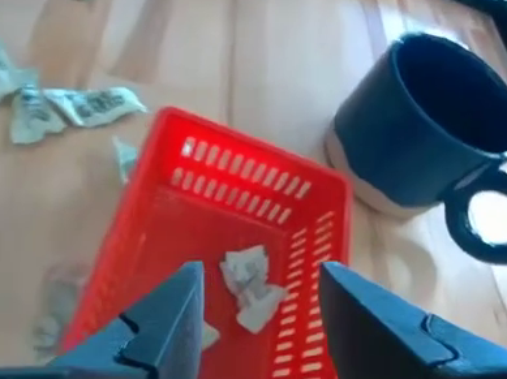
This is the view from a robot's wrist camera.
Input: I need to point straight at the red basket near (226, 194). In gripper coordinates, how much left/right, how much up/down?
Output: left 14 mm, down 24 mm
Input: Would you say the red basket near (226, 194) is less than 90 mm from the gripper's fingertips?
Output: no
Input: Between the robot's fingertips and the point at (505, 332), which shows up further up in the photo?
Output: the robot's fingertips
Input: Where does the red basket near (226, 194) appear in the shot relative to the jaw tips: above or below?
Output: above
